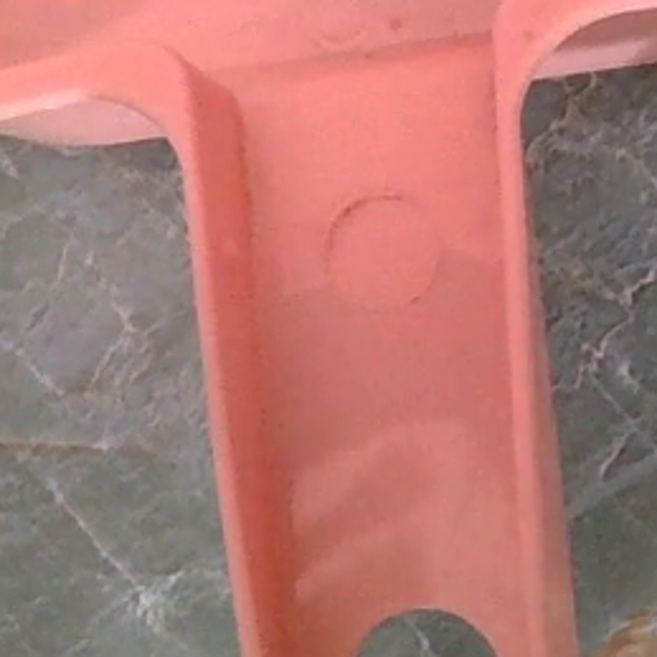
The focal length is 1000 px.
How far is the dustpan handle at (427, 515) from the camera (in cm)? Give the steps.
True size ≈ 2.5 cm
Edges: (226, 537), (559, 501)
Size in pixels = √((559 − 226)² + (537 − 501)²) = 335 px
Distance = focal length × true size / size in pixels = 1000 × 2.5 / 335 = 7.5 cm
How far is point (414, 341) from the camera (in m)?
0.08
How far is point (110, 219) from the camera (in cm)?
11.6
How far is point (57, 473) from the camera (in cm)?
12.1
